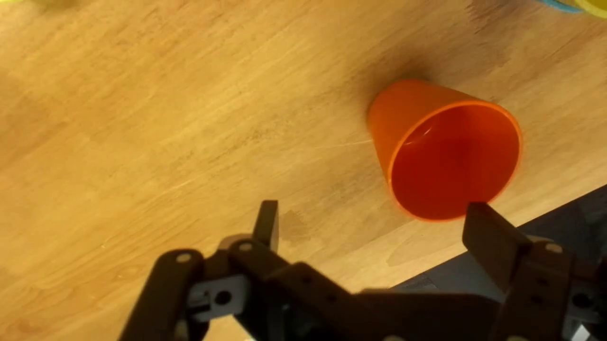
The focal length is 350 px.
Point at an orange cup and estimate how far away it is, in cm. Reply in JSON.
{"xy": [446, 134], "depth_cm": 25.3}
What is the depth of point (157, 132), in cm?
25.0
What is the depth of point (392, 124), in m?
0.20
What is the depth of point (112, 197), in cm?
27.4
